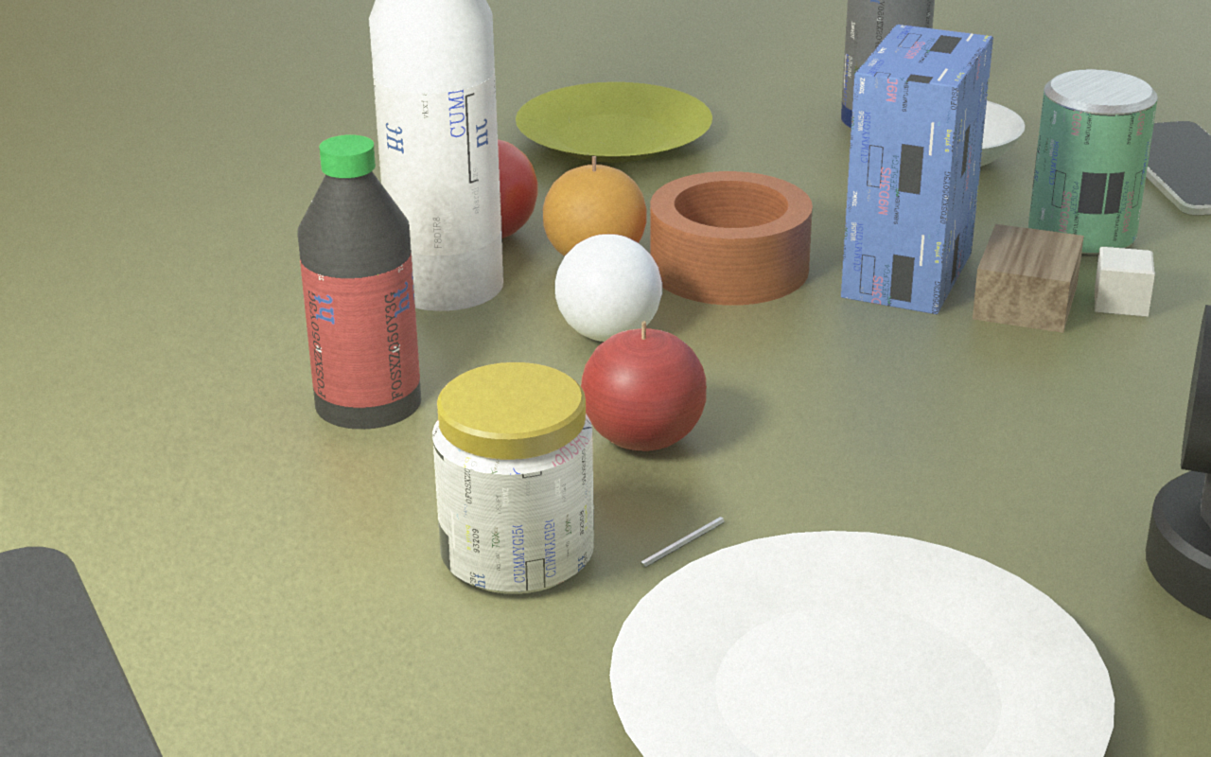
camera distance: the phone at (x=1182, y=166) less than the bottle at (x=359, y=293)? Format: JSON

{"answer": false}

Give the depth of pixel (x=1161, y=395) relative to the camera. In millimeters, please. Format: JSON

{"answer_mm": 1097}

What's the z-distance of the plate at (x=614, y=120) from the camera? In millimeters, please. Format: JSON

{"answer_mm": 1469}

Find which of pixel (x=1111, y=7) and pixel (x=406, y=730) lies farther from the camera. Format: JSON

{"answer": "pixel (x=1111, y=7)"}

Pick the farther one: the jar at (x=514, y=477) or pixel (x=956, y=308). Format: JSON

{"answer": "pixel (x=956, y=308)"}

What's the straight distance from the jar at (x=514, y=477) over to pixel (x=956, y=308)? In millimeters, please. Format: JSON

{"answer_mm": 420}

